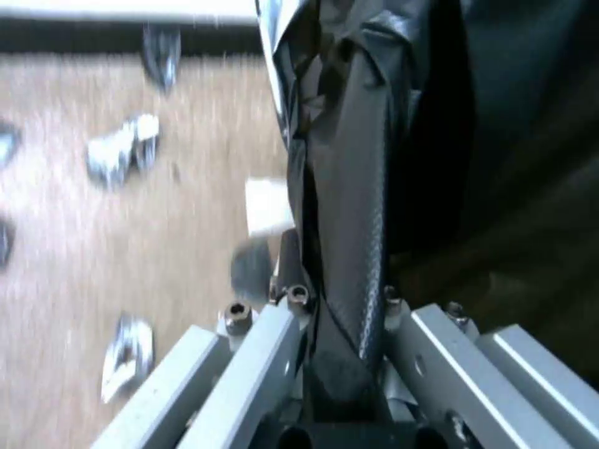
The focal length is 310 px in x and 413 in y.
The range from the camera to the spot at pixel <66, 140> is 341 millimeters.
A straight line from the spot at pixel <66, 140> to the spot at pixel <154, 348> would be 207 millimeters long.
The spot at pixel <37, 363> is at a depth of 281 millimeters.
